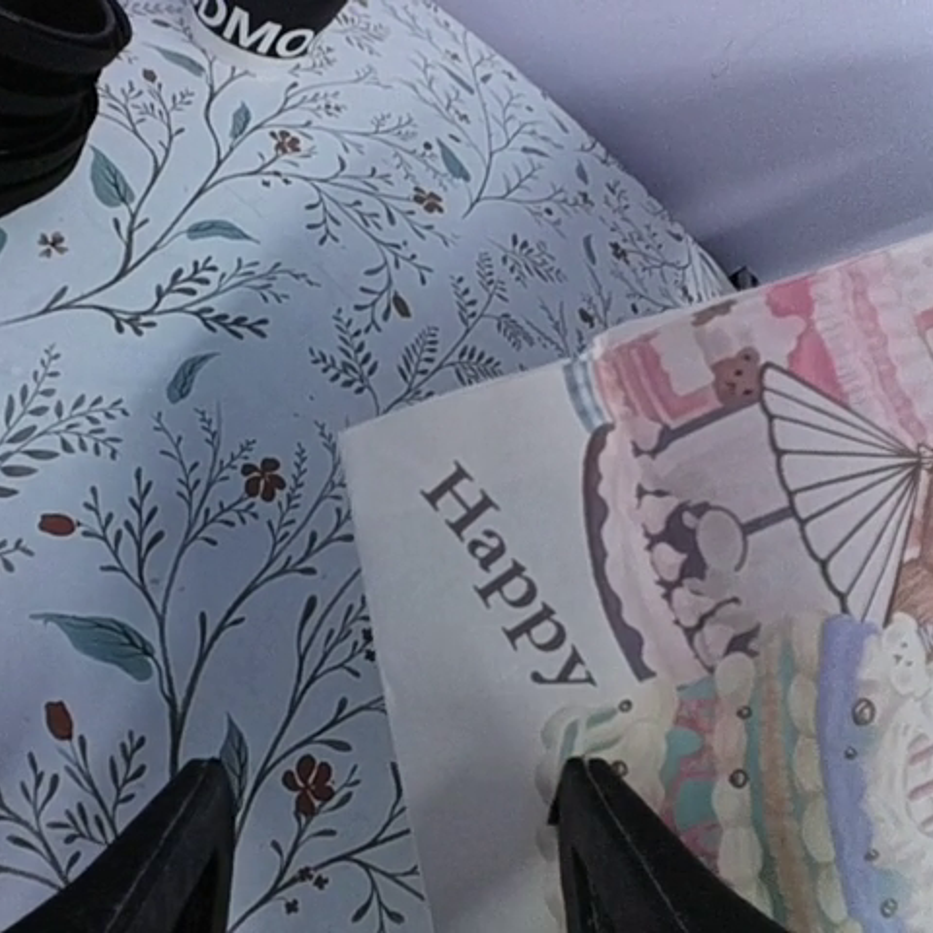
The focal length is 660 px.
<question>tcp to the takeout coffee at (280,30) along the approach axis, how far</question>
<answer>The takeout coffee at (280,30): 25 cm.</answer>
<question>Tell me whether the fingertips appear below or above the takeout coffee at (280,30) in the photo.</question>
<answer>In the photo, the fingertips are below the takeout coffee at (280,30).</answer>
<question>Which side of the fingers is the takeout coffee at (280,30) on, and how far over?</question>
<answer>Something like 5 cm to the left.</answer>
